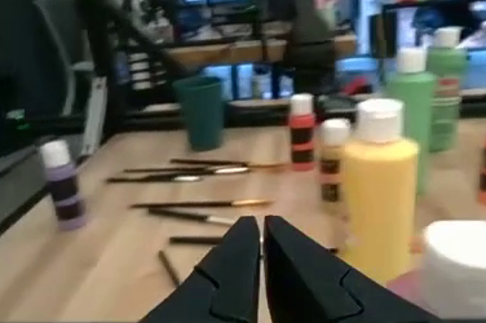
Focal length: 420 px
**In a straight line, how far is the tall yellow bottle at (379,154) from the fingertips? Measure in cm.**
17.4

